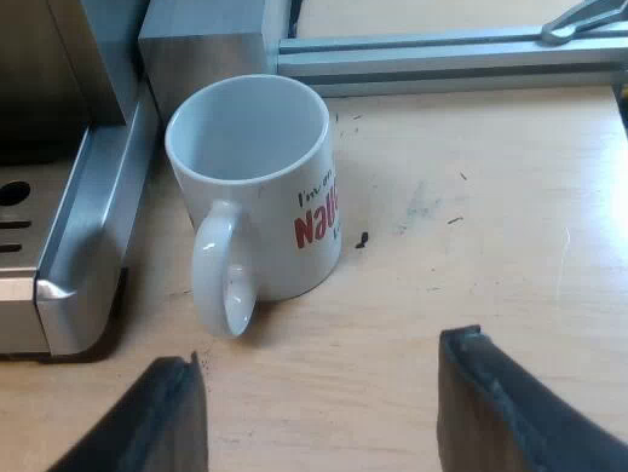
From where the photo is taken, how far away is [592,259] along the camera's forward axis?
40.5cm

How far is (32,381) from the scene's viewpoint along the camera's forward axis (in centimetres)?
38.7

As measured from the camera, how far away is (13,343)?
0.376 meters

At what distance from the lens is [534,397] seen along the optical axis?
3.93 inches

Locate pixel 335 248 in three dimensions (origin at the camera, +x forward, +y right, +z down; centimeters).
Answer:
(41.0, 1.2, 0.7)

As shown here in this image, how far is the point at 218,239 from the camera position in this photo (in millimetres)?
330

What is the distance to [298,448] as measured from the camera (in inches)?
13.77

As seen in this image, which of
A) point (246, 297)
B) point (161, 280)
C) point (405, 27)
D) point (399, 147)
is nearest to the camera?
point (246, 297)

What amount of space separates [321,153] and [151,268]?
0.139m

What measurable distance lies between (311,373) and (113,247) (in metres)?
0.125

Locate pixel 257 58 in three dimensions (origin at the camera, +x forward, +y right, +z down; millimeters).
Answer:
(448, -35, -108)

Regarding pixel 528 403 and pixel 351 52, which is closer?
pixel 528 403

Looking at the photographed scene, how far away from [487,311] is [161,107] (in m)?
0.242

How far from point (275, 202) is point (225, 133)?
74 mm

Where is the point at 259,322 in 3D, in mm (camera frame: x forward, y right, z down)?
(398, -29, 47)

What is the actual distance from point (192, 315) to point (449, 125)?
0.685ft

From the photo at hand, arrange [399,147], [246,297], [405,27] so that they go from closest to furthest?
1. [246,297]
2. [399,147]
3. [405,27]

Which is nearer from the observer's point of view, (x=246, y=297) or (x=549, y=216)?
(x=246, y=297)

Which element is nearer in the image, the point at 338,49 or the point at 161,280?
the point at 161,280

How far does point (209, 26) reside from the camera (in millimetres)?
443

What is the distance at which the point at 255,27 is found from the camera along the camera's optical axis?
0.438 meters

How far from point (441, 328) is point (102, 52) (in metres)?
0.235

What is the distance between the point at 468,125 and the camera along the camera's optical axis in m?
0.482
